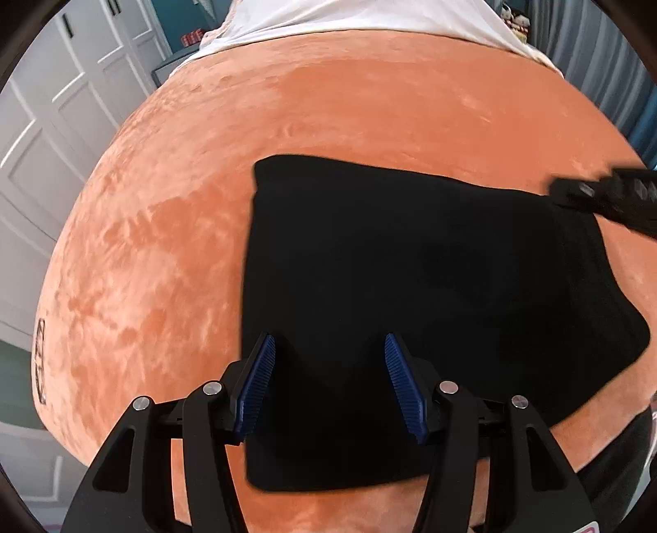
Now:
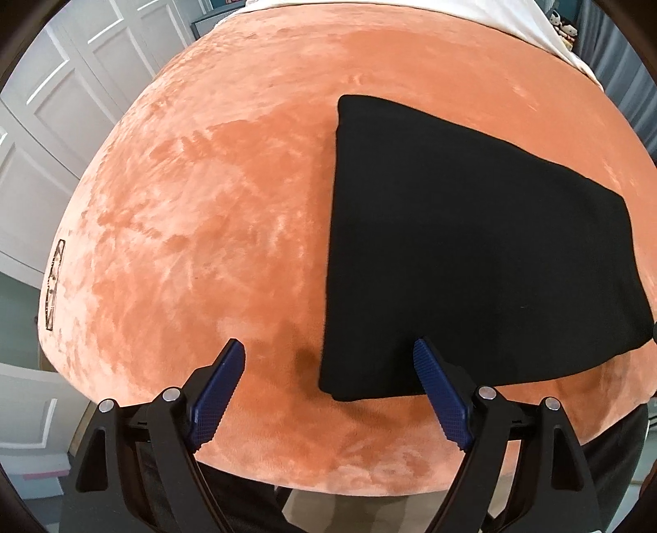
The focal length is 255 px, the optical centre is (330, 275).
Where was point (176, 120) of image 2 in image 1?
[124, 198]
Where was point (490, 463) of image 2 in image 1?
on the gripper
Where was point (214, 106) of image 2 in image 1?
[155, 181]
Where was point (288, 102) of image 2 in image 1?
[217, 172]
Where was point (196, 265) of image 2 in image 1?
[145, 358]
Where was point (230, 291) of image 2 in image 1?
[174, 384]
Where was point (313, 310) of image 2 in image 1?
hidden
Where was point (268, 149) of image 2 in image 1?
[197, 232]
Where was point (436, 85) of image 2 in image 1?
[372, 120]
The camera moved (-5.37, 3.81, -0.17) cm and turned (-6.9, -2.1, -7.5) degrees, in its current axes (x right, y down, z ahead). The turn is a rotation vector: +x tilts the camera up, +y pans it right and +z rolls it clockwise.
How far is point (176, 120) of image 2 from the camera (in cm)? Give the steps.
Match in image 1: (124, 198)
Lens distortion: too large to triangulate
Depth ≈ 26.4 cm
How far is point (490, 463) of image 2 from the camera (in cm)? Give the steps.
Match in image 1: it moves with the camera, so can't triangulate
Depth ≈ 3.9 cm
